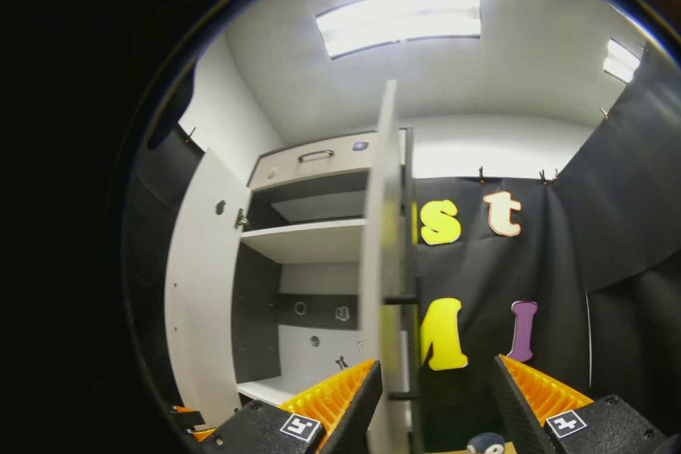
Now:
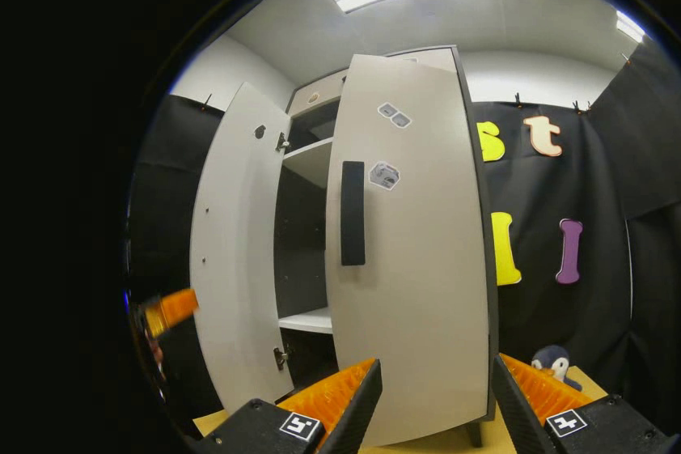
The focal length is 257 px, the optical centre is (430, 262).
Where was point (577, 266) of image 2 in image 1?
[530, 346]
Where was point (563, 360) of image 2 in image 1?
[497, 446]
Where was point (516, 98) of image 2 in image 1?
[479, 172]
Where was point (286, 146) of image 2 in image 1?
[244, 224]
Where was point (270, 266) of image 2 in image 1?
[226, 340]
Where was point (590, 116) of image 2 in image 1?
[556, 185]
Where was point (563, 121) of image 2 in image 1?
[526, 195]
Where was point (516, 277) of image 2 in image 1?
[462, 362]
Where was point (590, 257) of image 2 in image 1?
[544, 336]
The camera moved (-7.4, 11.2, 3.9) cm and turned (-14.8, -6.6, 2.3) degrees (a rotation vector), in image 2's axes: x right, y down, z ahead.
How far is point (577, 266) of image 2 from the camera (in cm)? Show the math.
Same point in image 1: (530, 346)
Lens distortion: too large to triangulate
Estimated depth ~ 101.8 cm
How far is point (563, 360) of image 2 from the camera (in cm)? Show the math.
Same point in image 1: (497, 446)
Lens distortion: too large to triangulate
Estimated depth ~ 51.9 cm
